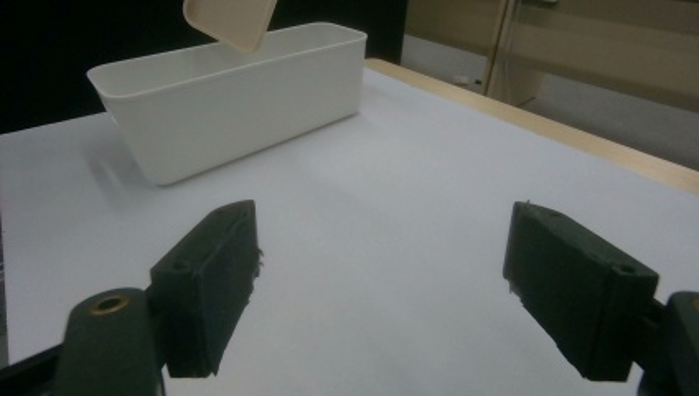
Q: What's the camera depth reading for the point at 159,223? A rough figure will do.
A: 300 millimetres
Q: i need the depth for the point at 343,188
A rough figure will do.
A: 336 millimetres
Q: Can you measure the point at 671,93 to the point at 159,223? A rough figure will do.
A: 1605 millimetres
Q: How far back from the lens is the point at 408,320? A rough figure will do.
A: 227 millimetres
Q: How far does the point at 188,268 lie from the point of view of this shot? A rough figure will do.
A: 65 millimetres
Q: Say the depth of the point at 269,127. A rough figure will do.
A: 375 millimetres
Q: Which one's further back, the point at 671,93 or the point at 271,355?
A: the point at 671,93
